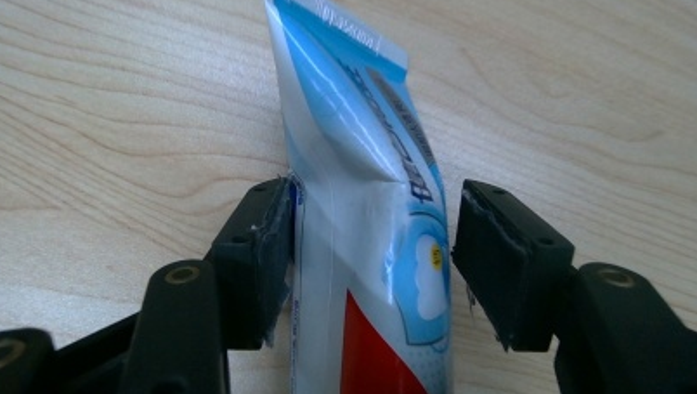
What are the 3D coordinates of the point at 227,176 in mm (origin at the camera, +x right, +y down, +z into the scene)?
(-37, -6, 114)

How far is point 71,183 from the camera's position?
0.359ft

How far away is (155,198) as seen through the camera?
0.111 m

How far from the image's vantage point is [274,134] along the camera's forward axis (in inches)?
4.63

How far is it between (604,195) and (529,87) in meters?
0.044

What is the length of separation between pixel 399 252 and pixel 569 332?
0.110ft

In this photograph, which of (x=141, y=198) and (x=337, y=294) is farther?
(x=141, y=198)

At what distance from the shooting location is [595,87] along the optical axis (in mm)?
131

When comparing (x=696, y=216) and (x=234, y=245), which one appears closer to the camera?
(x=234, y=245)

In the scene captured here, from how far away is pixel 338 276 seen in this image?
0.276 feet

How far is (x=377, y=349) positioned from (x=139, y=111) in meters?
0.098

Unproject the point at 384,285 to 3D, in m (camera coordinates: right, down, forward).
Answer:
(0.007, 0.018, 0.075)

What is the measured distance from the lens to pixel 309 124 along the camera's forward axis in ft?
0.275

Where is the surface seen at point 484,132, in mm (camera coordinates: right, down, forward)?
(45, -21, 125)

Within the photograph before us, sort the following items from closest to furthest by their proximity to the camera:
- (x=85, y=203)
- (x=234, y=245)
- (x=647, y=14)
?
(x=234, y=245) → (x=85, y=203) → (x=647, y=14)

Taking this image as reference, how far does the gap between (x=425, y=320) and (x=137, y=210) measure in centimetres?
8.8

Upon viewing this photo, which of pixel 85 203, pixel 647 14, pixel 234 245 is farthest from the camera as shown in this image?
pixel 647 14

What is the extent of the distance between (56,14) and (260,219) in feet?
0.342

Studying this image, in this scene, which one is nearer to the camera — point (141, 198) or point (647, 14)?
point (141, 198)

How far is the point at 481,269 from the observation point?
0.286 feet

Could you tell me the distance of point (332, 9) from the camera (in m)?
0.083

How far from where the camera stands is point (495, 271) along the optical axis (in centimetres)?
8.1

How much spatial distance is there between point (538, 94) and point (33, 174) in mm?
161
